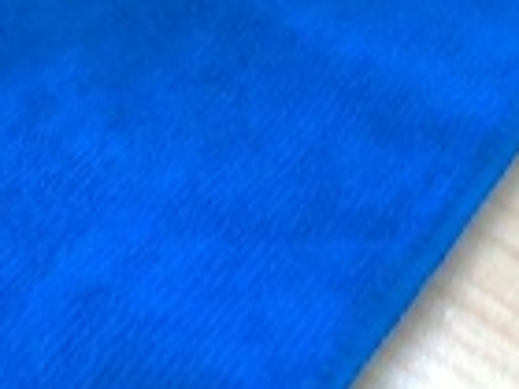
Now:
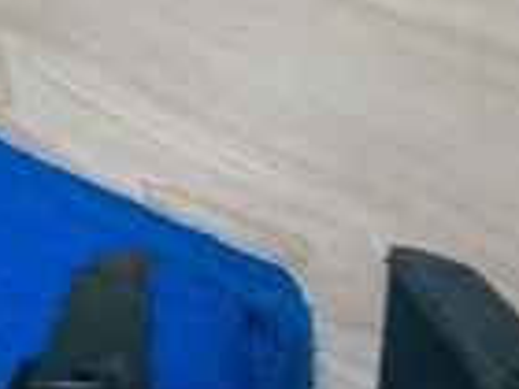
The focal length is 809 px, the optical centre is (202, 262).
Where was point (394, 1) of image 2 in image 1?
out of view
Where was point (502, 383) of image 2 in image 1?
on the gripper
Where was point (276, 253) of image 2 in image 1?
out of view
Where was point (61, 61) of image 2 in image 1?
out of view
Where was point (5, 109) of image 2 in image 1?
out of view
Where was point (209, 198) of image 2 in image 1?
out of view
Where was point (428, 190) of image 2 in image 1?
out of view
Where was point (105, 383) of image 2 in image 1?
on the gripper
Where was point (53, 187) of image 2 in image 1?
out of view
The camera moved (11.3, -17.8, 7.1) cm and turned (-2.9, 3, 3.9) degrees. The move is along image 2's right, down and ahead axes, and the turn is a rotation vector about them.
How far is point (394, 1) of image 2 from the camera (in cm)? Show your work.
Match in image 1: out of view, so can't triangulate
Depth: about 17.8 cm
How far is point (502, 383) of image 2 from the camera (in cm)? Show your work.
Match in image 1: it moves with the camera, so can't triangulate
Depth: about 7.1 cm
